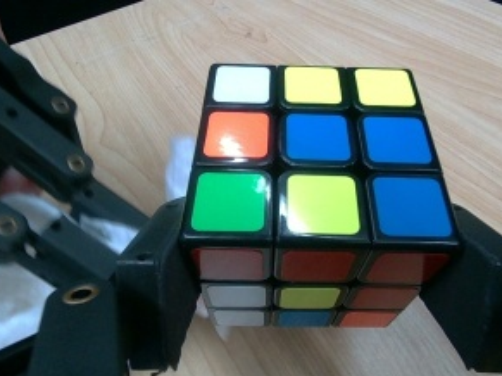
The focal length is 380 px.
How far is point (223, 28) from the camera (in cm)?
34.5
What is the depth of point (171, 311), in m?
0.066
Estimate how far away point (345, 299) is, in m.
0.085
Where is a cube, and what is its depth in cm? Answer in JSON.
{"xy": [316, 159], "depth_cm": 7.4}
